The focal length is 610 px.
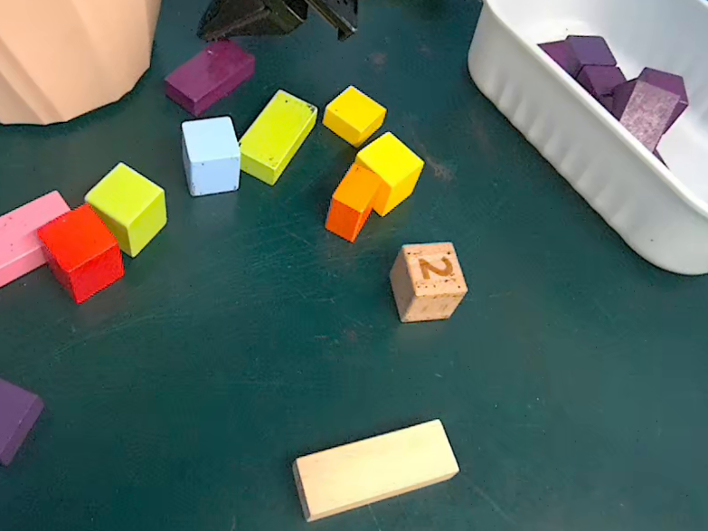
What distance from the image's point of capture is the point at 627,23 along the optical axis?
49.0 centimetres

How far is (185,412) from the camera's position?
11.45 inches

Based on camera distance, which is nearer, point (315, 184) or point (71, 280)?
point (71, 280)

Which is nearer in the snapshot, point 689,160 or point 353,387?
point 353,387

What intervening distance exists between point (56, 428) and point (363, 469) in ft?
0.467

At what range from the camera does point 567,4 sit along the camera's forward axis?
49.0 centimetres

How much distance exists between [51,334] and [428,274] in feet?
0.637

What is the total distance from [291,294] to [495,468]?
0.132m

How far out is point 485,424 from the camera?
1.062 feet

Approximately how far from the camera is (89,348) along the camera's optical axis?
294 millimetres

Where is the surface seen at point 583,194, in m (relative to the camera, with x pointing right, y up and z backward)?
(0.148, 0.044, -0.411)

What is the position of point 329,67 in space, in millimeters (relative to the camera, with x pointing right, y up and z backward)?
(-19, 131, -428)

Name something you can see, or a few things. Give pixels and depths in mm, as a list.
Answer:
- numbered wooden cube [428,281]: 324 mm
- white storage bin [669,247]: 379 mm
- red cube [81,250]: 286 mm

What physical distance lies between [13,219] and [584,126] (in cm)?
33.1

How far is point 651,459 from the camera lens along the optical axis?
336 millimetres

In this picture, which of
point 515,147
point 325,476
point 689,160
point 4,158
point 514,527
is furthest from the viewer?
point 689,160

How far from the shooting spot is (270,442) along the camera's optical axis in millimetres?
293

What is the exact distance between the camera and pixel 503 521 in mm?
302
